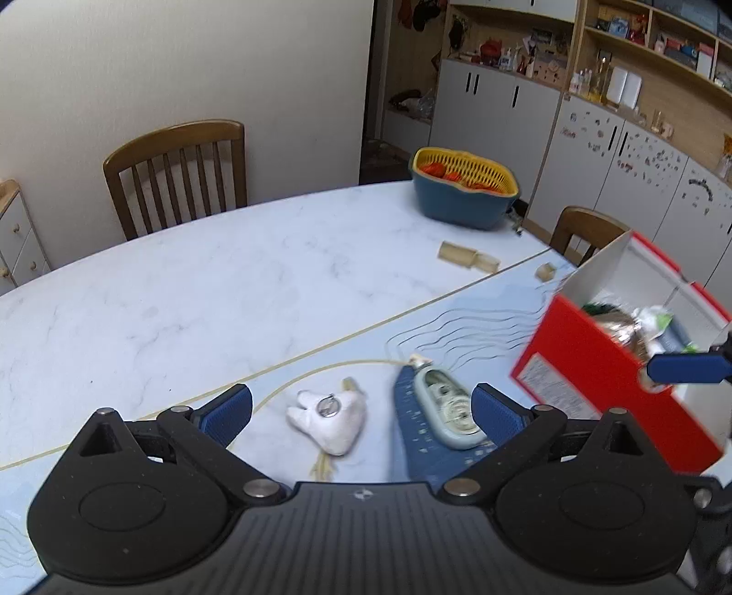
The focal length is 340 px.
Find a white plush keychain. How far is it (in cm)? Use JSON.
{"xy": [330, 419], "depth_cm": 24.2}
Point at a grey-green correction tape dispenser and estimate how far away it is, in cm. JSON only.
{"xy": [446, 410], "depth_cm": 26.7}
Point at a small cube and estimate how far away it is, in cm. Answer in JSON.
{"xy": [546, 273], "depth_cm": 43.0}
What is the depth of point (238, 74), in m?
0.87
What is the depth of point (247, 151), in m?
1.07
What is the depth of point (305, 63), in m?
0.96
